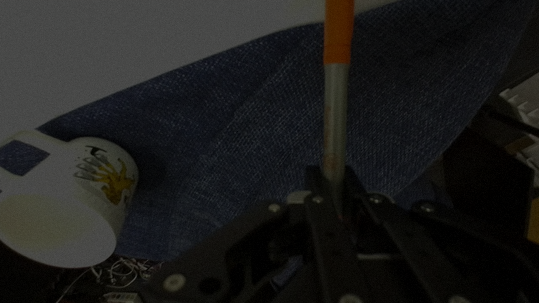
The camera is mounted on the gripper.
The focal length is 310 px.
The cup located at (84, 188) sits 9.1 inches from the camera.
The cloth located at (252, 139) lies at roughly 10.9 inches from the camera.
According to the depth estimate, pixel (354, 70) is 9.8 inches from the camera.
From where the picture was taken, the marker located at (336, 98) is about 5.7 inches away.
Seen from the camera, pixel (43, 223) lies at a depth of 9.8 inches.
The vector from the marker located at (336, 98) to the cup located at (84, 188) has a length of 7.8 inches.
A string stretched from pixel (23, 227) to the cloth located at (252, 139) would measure 7.8 inches.
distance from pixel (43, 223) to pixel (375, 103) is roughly 11.5 inches
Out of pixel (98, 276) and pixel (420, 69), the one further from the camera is pixel (98, 276).
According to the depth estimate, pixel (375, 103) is 10.7 inches from the camera.
